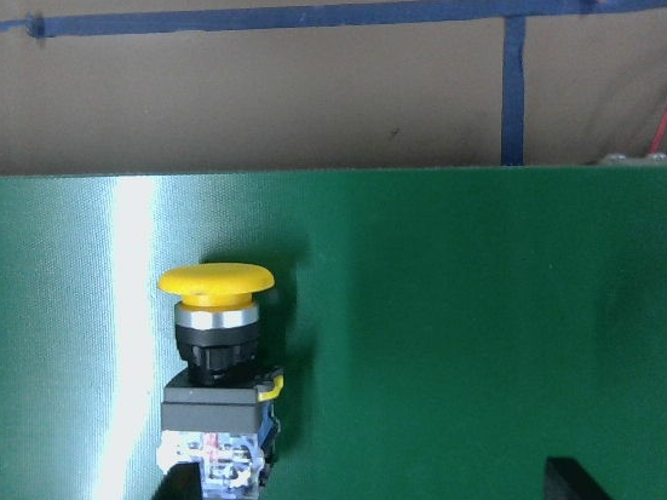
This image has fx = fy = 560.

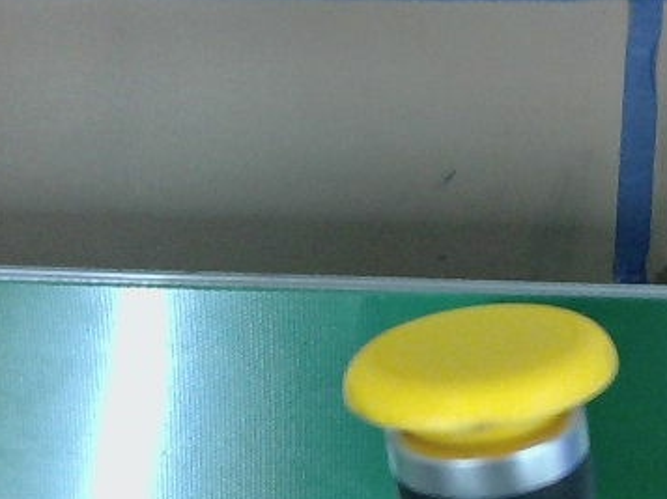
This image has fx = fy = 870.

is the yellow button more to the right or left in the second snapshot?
right
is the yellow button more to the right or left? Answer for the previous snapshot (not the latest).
left
